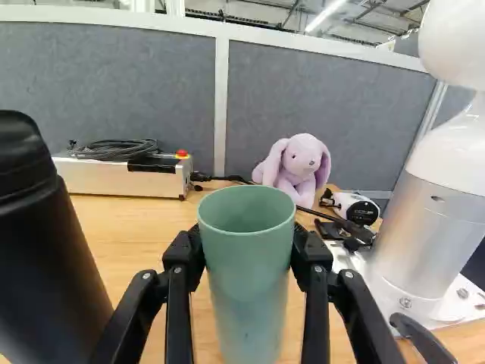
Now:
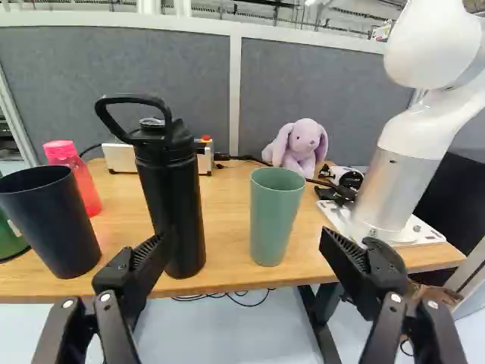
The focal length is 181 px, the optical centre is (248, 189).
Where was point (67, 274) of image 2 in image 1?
out of view
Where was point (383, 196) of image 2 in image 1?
[420, 248]
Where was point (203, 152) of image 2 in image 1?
[173, 171]
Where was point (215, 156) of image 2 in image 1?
[192, 176]
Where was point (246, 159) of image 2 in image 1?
[232, 180]
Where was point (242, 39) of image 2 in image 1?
[230, 41]
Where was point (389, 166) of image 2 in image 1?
[428, 203]
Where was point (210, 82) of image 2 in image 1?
[192, 89]
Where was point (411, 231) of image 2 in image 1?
[454, 298]
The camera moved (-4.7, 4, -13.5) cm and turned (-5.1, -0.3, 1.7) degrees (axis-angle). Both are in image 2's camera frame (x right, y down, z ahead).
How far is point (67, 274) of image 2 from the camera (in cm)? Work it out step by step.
In image 1: out of view, so can't triangulate
Depth by eye ≈ 28.2 cm
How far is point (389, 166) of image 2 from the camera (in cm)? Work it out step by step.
In image 1: (428, 203)
Lens distortion: too large to triangulate
Depth by eye ≈ 37.3 cm
